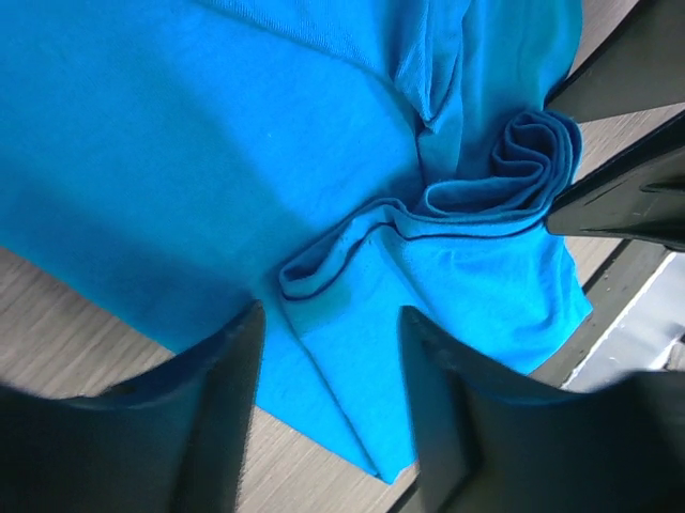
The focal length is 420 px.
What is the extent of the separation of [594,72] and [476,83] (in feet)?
0.206

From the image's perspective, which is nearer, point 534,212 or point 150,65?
point 150,65

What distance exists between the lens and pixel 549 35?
0.530 ft

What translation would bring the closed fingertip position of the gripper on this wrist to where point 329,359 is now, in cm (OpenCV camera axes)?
(-0.3, 2.5, 2.9)

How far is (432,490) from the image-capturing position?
0.327 feet

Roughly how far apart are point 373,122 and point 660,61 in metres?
0.123

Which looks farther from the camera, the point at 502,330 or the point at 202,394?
the point at 502,330

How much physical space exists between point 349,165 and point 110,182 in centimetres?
7.4

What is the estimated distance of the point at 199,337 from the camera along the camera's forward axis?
0.141m

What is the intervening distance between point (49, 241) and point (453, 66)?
0.126m

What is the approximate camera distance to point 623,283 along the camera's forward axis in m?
0.408

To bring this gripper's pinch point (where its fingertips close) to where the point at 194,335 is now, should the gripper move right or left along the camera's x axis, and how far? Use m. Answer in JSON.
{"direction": "left", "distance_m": 0.046}

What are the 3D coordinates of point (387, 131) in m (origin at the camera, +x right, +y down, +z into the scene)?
(0.016, -0.045, 0.148)

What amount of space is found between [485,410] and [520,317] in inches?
7.19

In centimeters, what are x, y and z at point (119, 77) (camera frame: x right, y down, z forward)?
(-5.3, -4.3, 9.8)

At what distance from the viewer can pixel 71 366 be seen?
0.125 metres

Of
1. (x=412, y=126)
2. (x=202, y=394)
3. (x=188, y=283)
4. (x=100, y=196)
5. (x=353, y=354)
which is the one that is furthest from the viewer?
(x=353, y=354)

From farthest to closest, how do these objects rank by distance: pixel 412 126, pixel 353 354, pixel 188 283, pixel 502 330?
pixel 502 330 > pixel 353 354 > pixel 412 126 > pixel 188 283

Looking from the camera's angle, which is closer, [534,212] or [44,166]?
[44,166]

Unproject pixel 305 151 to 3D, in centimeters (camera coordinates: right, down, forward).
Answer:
(-1.2, -3.4, 13.4)

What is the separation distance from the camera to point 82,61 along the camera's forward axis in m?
0.093

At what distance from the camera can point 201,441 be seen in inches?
3.14

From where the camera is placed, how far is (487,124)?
172mm

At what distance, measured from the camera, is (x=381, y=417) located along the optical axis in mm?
224

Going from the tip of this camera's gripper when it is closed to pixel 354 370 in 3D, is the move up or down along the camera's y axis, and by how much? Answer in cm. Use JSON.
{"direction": "down", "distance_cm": 3.3}

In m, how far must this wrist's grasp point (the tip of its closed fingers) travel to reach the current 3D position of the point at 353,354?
0.043

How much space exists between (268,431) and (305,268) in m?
0.090
